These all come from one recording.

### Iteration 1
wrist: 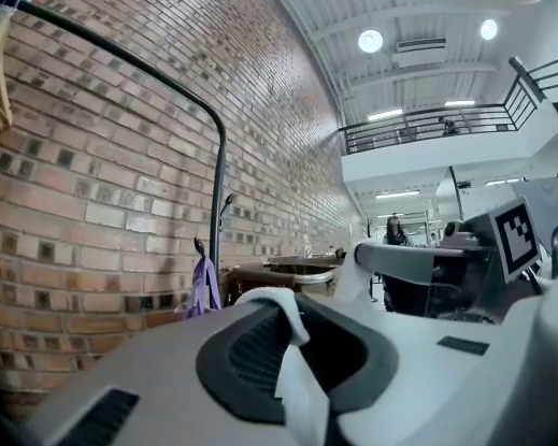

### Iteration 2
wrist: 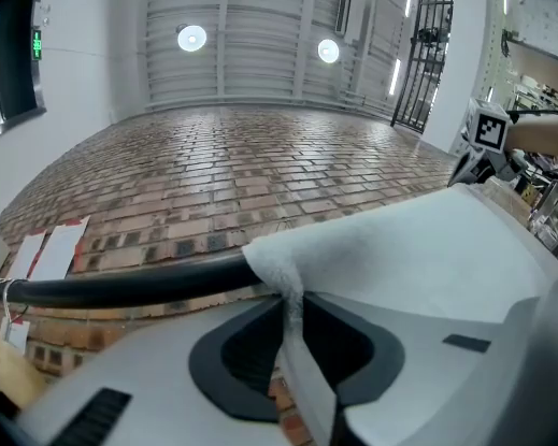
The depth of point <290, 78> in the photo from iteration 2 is 3.148 metres.
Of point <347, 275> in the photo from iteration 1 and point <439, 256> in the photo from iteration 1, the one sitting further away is point <347, 275> in the photo from iteration 1.
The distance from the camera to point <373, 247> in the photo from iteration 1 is 0.145 metres.
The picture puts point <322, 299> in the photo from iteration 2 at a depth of 0.090 metres.
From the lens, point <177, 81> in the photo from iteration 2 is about 2.409 metres away.
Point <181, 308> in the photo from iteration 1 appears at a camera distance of 0.499 metres.
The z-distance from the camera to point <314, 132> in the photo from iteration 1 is 1.828 metres.
